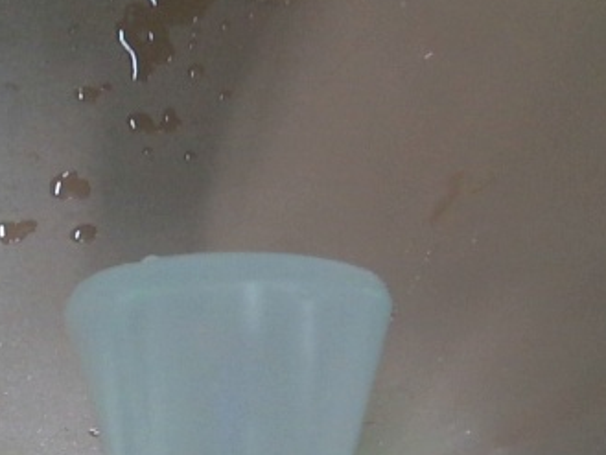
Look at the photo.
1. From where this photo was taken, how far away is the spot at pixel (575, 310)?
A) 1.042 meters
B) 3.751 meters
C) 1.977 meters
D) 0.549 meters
D
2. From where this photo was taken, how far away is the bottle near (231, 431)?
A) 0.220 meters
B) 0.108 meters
B
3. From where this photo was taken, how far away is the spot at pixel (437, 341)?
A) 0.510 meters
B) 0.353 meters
A
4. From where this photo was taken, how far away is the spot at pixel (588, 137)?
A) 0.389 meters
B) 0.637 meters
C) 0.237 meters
A
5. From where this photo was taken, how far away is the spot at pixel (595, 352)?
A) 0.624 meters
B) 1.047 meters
A
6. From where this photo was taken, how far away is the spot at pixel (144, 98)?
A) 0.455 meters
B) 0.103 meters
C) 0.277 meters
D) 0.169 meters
C
